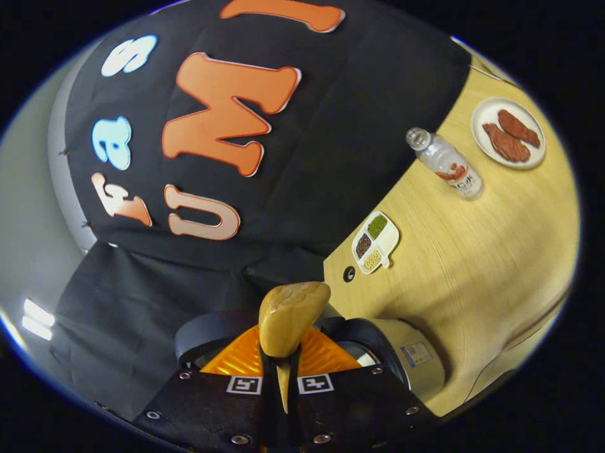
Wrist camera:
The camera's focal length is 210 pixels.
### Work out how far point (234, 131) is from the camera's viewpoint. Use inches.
Around 17 inches.

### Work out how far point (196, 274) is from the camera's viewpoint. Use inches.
Around 32 inches.

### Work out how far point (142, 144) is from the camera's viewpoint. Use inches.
Around 16 inches.

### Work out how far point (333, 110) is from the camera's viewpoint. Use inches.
Around 16 inches.

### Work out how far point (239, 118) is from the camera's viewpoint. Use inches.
Around 16 inches.

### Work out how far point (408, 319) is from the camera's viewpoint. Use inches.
Around 13 inches.

